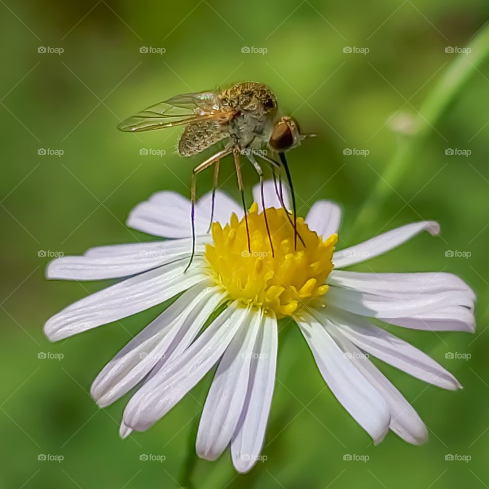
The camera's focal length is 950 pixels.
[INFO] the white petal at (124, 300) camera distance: 44 millimetres.
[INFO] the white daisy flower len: 19 millimetres.
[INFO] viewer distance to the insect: 45 millimetres.
